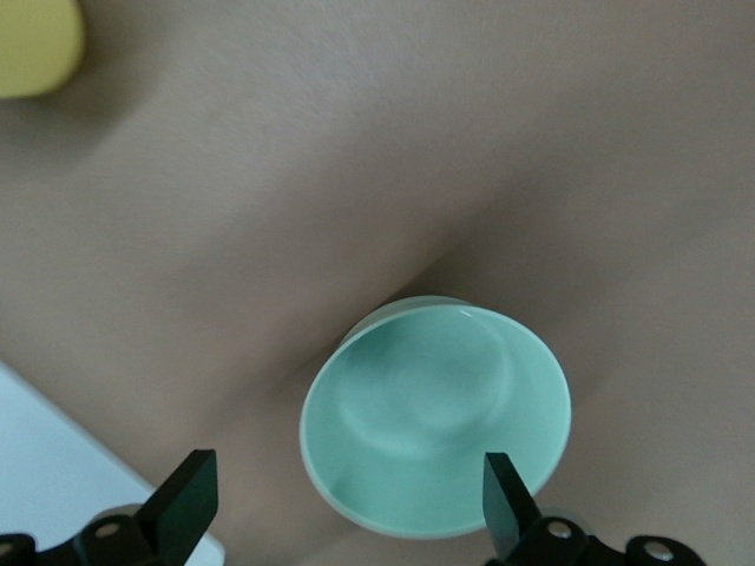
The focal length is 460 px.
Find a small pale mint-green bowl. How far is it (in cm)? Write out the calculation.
Pixel: (439, 382)
Edge pixels: (324, 366), (548, 478)
Apparent size = sqrt((548 - 324)**2 + (478 - 366)**2) = 250 px
True size ~ 11.5 cm
Distance = focal length * true size / apparent size = 460 * 11.5 / 250 = 21.2 cm
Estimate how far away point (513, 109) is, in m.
0.194
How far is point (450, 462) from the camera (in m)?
0.239
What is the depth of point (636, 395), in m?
0.246
